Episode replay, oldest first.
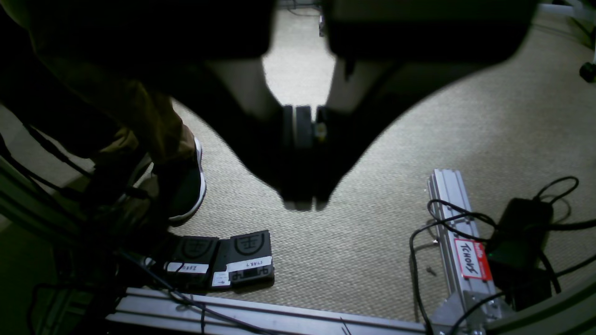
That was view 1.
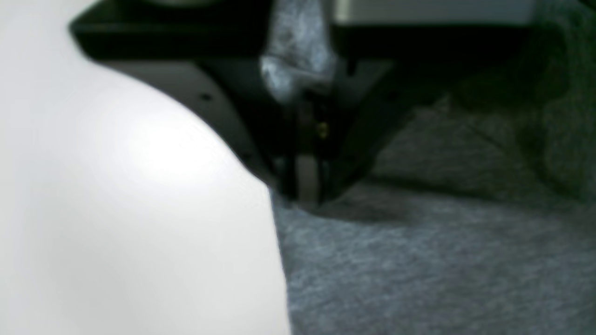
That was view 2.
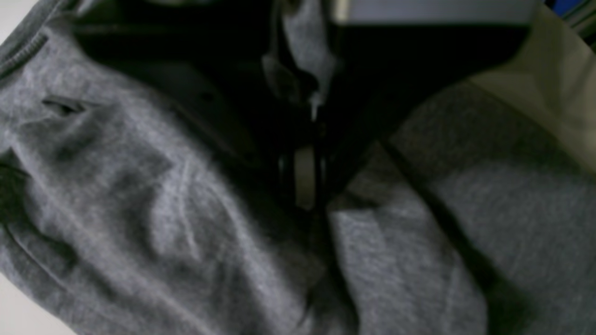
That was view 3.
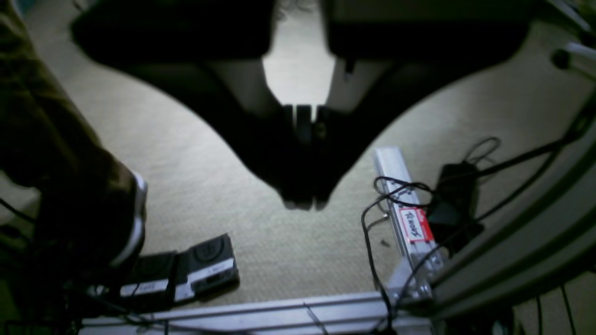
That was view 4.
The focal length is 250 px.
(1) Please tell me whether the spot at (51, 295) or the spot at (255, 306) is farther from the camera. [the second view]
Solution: the spot at (51, 295)
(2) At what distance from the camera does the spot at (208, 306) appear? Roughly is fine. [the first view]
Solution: 49 cm
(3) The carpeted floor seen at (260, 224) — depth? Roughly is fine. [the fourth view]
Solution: 61 cm
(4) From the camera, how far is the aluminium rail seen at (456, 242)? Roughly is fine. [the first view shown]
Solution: 53 cm
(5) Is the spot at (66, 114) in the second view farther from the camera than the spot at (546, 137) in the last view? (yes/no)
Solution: no
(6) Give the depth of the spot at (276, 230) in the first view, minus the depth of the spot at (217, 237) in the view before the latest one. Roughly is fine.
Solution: 51 cm
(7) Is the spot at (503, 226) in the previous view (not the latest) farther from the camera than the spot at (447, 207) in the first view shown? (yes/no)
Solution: no
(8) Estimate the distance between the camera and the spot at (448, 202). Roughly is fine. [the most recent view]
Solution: 57 cm
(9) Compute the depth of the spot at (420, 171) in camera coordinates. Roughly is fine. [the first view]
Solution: 70 cm
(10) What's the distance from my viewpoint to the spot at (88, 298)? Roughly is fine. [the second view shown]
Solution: 14 cm
